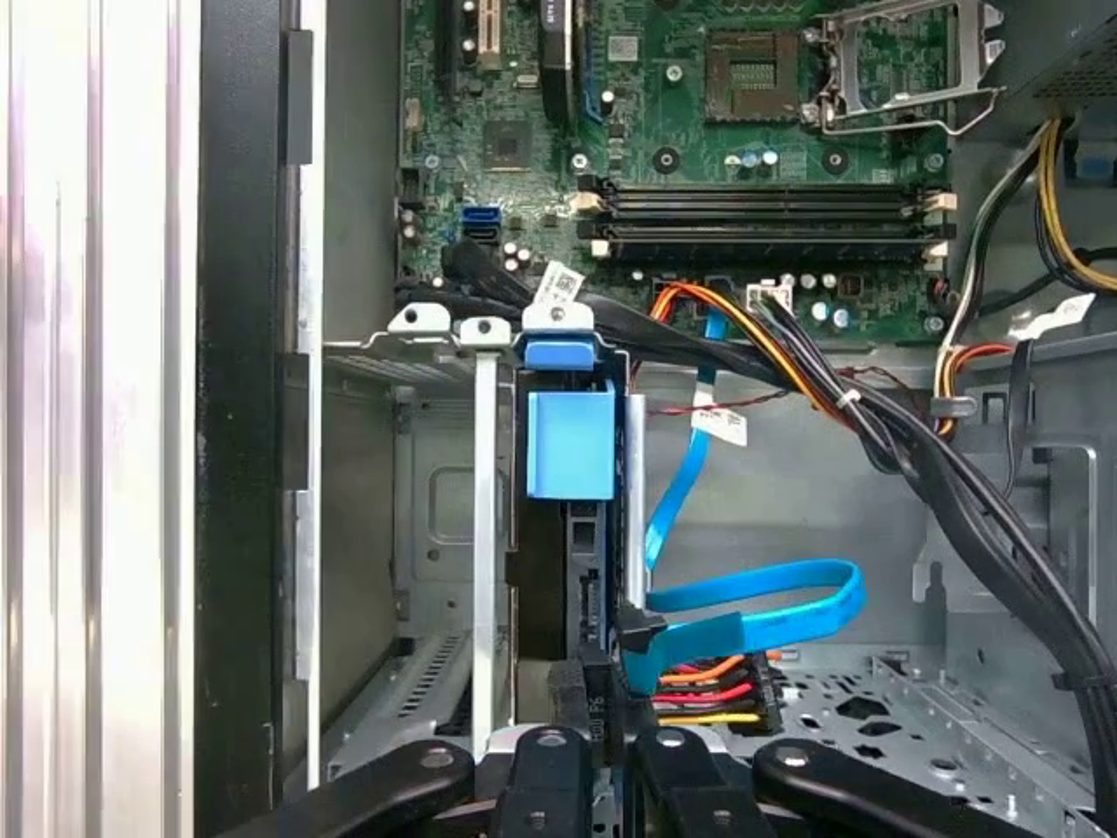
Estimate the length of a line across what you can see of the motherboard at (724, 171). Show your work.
Real span ≈ 24.2 cm
Endpoints: (400, 171), (948, 171)
Span in pixels = 948 - 400 = 548 px
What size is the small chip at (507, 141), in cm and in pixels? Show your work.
Real span ≈ 2.2 cm
Endpoints: (507, 121), (507, 170)
Span in pixels = 170 - 121 = 49 px
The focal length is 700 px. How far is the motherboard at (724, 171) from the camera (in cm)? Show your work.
Depth = focal length · real span / span in pixels = 700 · 24.2 / 548 = 30.9 cm
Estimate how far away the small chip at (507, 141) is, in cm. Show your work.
Depth = focal length · real span / span in pixels = 700 · 2.2 / 49 = 31.4 cm
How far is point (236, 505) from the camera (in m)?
0.156
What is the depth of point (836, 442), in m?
0.324
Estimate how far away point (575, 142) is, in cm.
31.0
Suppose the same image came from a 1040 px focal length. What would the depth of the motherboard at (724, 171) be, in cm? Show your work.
Depth = focal length · real span / span in pixels = 1040 · 24.2 / 548 = 45.9 cm
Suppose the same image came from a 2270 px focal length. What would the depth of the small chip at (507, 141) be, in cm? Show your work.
Depth = focal length · real span / span in pixels = 2270 · 2.2 / 49 = 101.9 cm
